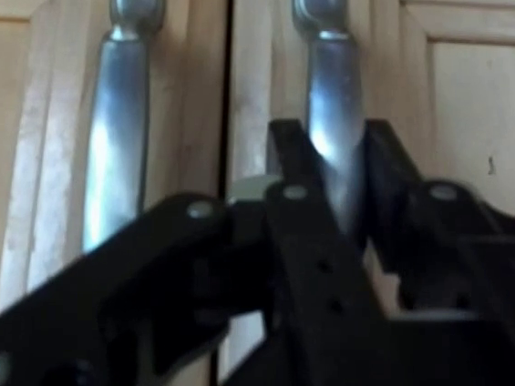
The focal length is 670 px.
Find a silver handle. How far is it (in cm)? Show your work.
Location: (118, 144)
Edge pixels: (93, 100), (148, 106)
Apparent size = √((148 - 93)² + (106 - 100)²) = 55 px
Physical size ≈ 1.4 cm
Depth = focal length · physical size / apparent size = 670 · 1.4 / 55 = 17.1 cm
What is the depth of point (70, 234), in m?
0.18
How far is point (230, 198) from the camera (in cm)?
13.8
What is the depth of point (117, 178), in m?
0.16
